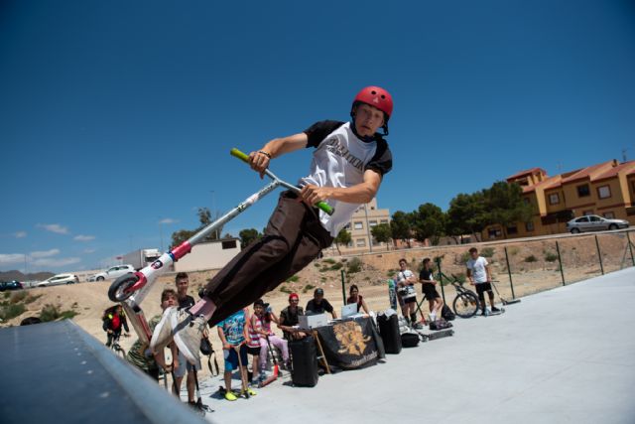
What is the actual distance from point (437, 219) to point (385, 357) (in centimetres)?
5494

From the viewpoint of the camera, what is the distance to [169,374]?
33.6ft

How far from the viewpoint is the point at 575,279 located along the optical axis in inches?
757

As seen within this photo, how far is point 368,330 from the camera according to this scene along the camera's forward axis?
8430 millimetres

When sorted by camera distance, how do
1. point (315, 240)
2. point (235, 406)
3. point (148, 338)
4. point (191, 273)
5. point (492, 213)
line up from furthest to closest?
1. point (492, 213)
2. point (191, 273)
3. point (235, 406)
4. point (315, 240)
5. point (148, 338)

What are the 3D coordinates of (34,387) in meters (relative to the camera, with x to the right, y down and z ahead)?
(-0.79, 0.49, 1.10)

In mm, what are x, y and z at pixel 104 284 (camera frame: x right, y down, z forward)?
(-20848, 7095, 38281)

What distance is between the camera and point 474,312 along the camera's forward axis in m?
12.1

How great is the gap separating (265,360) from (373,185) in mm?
5822

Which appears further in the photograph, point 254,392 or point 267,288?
point 254,392

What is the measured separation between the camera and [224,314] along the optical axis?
3.29 meters

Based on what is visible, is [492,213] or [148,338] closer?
[148,338]

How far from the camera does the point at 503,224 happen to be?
181 ft

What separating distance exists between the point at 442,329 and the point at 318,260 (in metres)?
33.6

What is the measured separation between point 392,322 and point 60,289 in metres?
36.1

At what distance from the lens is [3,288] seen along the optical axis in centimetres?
4488

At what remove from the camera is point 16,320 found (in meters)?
28.2

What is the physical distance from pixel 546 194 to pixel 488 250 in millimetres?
25385

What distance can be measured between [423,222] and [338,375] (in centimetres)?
5655

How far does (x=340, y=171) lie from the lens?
147 inches

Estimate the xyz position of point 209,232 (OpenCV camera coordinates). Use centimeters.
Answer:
(-92, 18, 332)

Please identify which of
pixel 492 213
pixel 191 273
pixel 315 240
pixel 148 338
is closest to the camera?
pixel 148 338

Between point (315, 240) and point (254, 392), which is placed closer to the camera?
point (315, 240)
